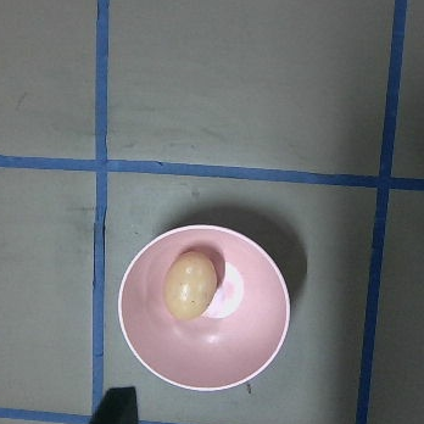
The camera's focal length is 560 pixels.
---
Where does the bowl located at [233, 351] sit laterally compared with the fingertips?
3.6 cm left
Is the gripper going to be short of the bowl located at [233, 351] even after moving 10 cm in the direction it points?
Yes
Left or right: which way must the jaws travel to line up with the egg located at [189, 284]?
Left
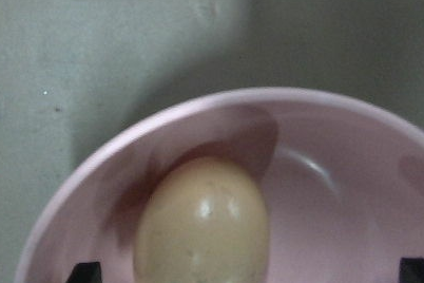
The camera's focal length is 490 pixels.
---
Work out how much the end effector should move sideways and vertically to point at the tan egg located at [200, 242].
1.5 cm left; 1.6 cm up
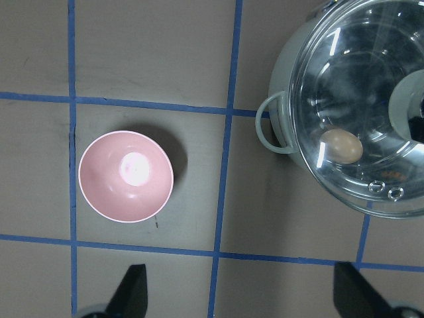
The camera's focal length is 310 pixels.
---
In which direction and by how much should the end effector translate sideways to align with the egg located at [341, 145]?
15.4 cm right
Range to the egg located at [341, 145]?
40.0 cm
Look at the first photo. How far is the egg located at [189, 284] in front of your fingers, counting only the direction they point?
29.0 cm
